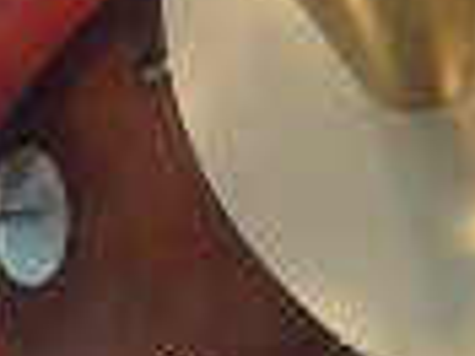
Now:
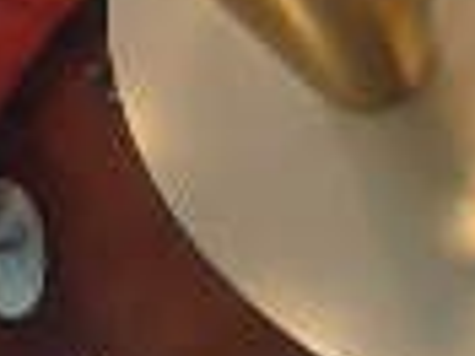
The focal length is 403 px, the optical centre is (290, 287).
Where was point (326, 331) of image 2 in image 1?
[347, 316]
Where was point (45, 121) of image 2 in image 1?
[81, 95]
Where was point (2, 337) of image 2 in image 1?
[17, 302]
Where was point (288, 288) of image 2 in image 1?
[315, 271]
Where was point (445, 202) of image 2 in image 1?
[474, 205]
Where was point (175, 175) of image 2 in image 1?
[219, 155]
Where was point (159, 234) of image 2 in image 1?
[183, 216]
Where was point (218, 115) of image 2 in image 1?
[263, 100]
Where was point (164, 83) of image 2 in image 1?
[214, 65]
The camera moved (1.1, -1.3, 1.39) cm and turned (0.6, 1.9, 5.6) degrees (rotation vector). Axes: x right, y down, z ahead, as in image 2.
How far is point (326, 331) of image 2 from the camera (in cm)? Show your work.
In image 1: (347, 316)
Lens distortion: small
Corrected for the turn = (347, 316) rotated by (-0.6, -1.9, -5.6) degrees = (336, 315)
Disparity in y = 315 - 331 = -16 px
Pixels from centre = 315 - 287 = 28 px
Depth = (focal length × move down - pixels from centre × move ahead) / disparity = (403 × (-1.3) - 28 × 1.39) / (-16) = (-523.9 - 38.92) / (-16) = -562.82 / (-16) = 35.2 cm
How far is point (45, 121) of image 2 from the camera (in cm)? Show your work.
In image 1: (81, 95)
Lens distortion: too large to triangulate
Estimated depth ≈ 138.1 cm
